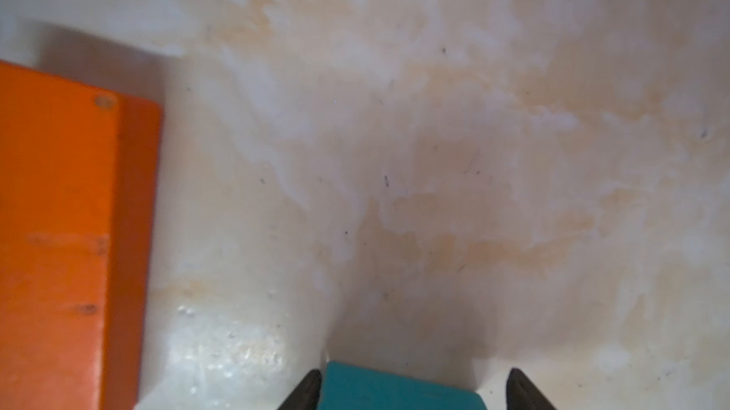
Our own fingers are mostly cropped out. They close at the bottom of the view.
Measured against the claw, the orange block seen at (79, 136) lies left.
